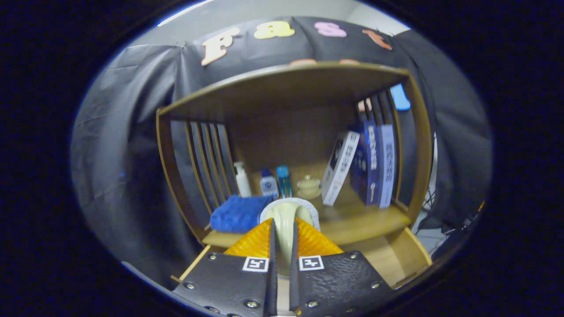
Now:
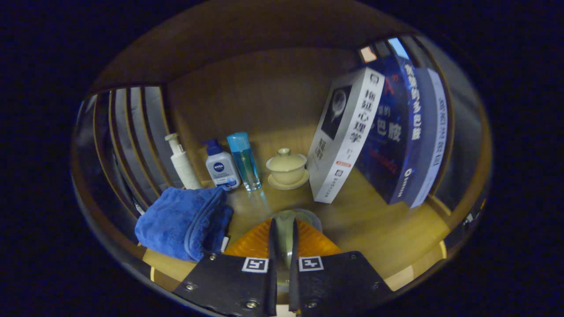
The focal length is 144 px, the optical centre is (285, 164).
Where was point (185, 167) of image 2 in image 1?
[245, 184]
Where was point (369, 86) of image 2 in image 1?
[349, 142]
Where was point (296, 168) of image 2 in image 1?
[314, 187]
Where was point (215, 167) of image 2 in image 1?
[266, 185]
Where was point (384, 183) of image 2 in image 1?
[363, 194]
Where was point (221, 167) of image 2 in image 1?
[269, 185]
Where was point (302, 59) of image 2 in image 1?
[319, 118]
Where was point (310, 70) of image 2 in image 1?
[324, 125]
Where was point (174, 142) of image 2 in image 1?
[240, 168]
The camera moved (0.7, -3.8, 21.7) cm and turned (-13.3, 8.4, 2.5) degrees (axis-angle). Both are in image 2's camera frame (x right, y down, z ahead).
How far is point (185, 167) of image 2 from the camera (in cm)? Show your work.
Match in image 1: (245, 184)
Lens distortion: too large to triangulate
Depth by eye: about 26.9 cm
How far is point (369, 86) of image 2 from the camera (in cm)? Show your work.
Match in image 1: (349, 142)
Lens distortion: too large to triangulate
Depth by eye: about 13.6 cm
